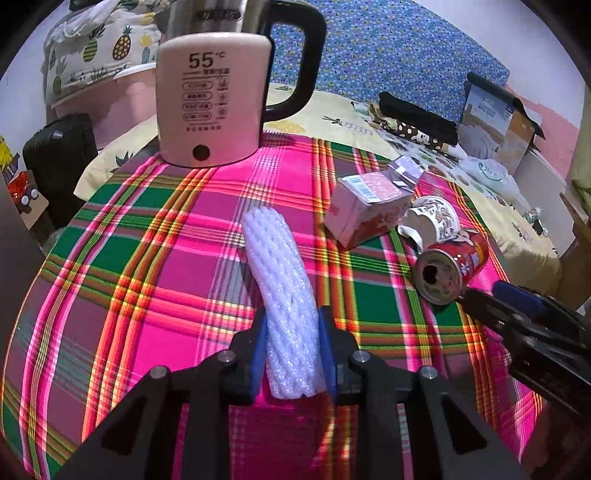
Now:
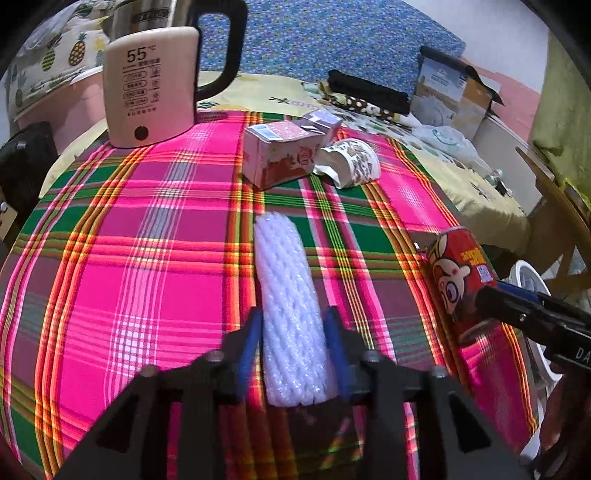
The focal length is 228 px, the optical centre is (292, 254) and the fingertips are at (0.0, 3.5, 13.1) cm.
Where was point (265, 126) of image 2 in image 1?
[359, 179]
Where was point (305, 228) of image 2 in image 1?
[391, 300]
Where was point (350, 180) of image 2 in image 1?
[430, 244]
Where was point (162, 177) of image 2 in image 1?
[232, 217]
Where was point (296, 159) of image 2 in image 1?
[384, 217]
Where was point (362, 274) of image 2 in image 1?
[437, 351]
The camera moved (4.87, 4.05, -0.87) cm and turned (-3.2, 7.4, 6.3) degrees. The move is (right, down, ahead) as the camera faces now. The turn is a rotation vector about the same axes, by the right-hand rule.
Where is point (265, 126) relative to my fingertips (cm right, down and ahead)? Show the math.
Same point in image 1: (359, 179)
Lens distortion: too large to triangulate
Depth by eye ~ 18.0 cm
Right of the camera ~ -2.4 cm
Down from the camera ~ -11.5 cm
Offset = (right, down, depth) - fingertips = (-2.4, -11.5, 18.0) - (0.0, 3.5, 13.1) = (-2.4, -15.0, 4.9) cm
Would the fingertips close on that exact spot? no
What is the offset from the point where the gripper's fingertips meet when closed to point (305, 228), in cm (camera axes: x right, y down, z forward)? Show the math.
Same point in image 1: (391, 300)
Lens distortion: too large to triangulate
Depth by eye ~ 18.4 cm
Right of the camera = (x - centre x) * depth / focal length = (305 - 292) * 18.4 / 228 = 1.0 cm
Down from the camera = (y - centre y) * depth / focal length = (228 - 254) * 18.4 / 228 = -2.1 cm
Offset = (right, down, depth) - fingertips = (1.0, -2.1, 18.4) - (0.0, 3.5, 13.1) = (1.0, -5.6, 5.3) cm
Would the fingertips close on that exact spot? no
